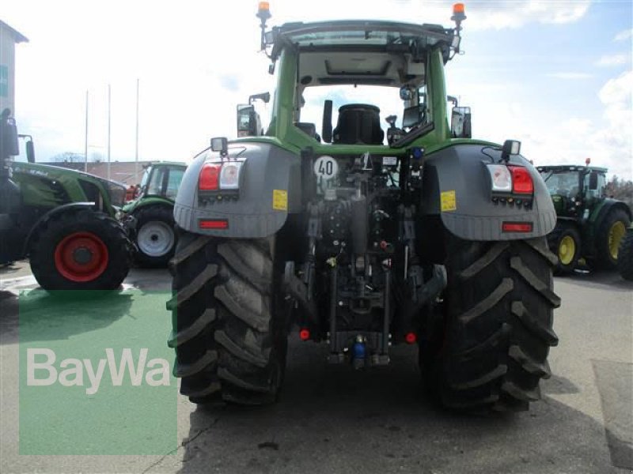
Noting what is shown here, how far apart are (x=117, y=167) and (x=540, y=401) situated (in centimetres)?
3355

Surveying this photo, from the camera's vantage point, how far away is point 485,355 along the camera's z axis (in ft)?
10.1

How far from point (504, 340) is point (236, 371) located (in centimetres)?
149

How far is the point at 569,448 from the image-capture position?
3.11m

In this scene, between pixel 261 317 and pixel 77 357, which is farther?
pixel 77 357

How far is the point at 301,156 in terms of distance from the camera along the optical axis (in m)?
3.51

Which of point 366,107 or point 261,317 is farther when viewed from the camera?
point 366,107

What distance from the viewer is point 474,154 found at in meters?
3.20

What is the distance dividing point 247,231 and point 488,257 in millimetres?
1329

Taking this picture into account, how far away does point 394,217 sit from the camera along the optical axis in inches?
143

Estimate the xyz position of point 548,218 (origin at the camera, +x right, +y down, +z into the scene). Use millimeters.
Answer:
(1308, -105, 3111)

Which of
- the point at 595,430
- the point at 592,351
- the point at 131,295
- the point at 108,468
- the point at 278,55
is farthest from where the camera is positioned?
the point at 131,295

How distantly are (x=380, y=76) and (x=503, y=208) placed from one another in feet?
6.99

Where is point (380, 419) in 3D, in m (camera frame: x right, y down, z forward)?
(0.40, 1.14, 3.45)

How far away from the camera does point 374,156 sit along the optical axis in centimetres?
361

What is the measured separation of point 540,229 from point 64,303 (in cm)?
587

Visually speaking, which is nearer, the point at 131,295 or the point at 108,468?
the point at 108,468

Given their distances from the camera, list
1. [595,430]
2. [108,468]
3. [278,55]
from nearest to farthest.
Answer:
[108,468], [595,430], [278,55]

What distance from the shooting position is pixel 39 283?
288 inches

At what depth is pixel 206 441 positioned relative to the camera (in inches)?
123

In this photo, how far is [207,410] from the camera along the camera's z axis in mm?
3535

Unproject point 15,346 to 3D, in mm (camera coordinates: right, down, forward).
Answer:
(-2765, 1006, 5074)

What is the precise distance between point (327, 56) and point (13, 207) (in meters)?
5.49
